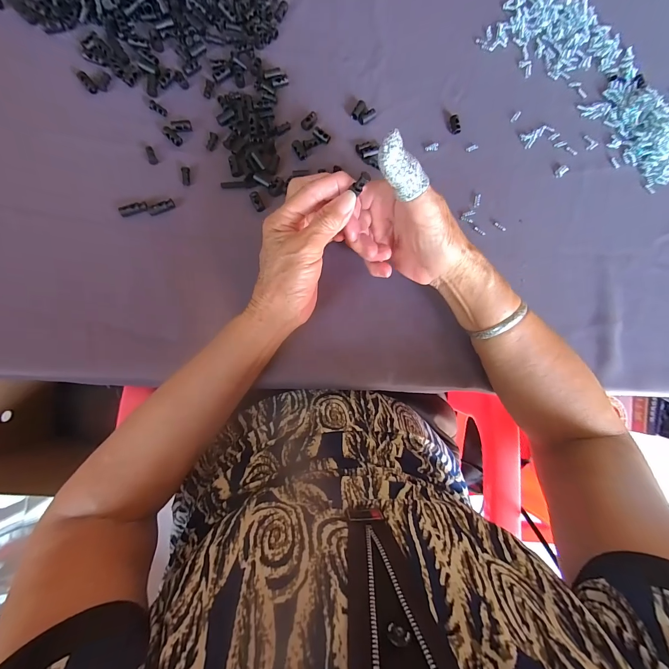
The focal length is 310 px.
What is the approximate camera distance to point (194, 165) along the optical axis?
310 mm

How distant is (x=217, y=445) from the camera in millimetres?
325

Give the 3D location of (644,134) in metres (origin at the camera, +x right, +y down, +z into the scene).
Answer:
(0.367, -0.237, 0.364)

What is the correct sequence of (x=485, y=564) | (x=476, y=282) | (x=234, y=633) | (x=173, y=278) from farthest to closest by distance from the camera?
(x=173, y=278)
(x=476, y=282)
(x=485, y=564)
(x=234, y=633)

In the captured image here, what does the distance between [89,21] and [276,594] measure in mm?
513

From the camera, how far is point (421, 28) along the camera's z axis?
355mm

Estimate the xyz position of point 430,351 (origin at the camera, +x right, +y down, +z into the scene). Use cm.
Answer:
(10.1, 1.8, 32.4)

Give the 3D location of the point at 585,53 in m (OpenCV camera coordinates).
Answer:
(0.304, -0.341, 0.373)

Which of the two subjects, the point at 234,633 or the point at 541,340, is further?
the point at 541,340

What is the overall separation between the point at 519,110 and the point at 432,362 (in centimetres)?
31.1

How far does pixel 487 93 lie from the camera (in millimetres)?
354

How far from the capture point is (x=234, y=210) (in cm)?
31.1

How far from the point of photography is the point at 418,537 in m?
0.212

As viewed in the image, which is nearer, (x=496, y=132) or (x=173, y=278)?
(x=173, y=278)

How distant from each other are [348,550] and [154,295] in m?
0.274

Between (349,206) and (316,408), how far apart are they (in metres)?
0.191

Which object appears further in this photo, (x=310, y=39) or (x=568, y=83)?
(x=568, y=83)

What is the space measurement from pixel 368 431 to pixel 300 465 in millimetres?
71

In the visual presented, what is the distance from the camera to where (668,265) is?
1.208 feet

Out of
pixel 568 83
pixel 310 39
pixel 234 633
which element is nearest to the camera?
pixel 234 633

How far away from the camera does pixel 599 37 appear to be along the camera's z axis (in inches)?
14.85

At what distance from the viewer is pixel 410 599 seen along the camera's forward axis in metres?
0.172

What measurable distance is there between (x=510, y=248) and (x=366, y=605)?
353 mm
